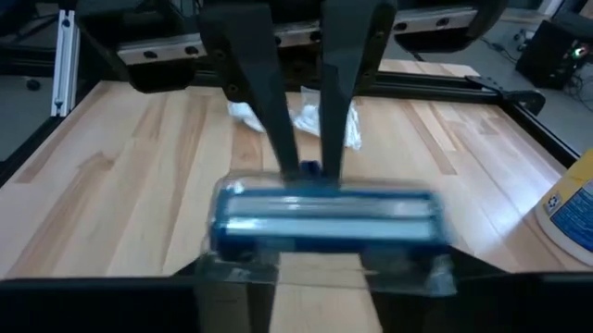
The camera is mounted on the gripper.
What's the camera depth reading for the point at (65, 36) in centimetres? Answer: 42.3 cm
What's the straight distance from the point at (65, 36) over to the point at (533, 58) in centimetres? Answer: 385.3 cm
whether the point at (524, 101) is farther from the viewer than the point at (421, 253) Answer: Yes
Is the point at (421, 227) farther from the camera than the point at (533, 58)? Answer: No
